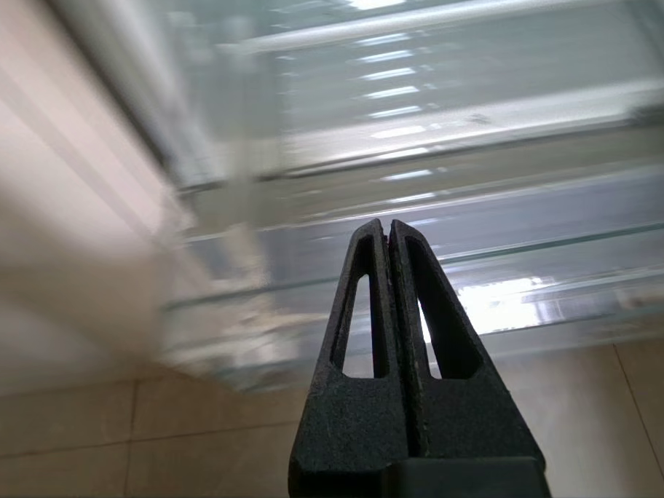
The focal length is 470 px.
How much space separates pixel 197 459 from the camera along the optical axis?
1.152 metres

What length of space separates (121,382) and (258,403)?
0.384 metres

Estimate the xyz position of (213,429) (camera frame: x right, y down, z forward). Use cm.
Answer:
(-29.3, 44.8, 117.8)

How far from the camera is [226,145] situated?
0.505 m

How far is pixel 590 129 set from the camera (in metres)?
0.503

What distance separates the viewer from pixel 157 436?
119.0 cm

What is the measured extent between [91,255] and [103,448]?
720 millimetres

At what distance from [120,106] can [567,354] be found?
44.22 inches

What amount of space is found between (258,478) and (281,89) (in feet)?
3.120

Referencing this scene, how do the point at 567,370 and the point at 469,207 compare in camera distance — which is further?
the point at 567,370

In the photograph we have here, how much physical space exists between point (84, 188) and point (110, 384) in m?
0.872

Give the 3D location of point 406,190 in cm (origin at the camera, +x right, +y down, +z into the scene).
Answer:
(8.1, -6.4, 51.1)

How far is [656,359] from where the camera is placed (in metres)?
1.115

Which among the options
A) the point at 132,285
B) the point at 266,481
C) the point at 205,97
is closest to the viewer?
the point at 205,97

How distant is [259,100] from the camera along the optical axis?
471 millimetres

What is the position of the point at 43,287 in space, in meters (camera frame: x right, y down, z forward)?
(-0.472, 0.063, 0.783)

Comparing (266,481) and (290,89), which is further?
(266,481)

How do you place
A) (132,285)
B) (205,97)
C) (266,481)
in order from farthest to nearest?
(266,481) > (132,285) > (205,97)

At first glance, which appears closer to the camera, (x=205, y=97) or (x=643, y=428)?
(x=205, y=97)

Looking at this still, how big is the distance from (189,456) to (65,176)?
2.790 ft

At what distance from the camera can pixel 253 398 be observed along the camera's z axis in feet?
3.925

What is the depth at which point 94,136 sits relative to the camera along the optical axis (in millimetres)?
496

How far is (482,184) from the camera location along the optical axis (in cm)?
49.0
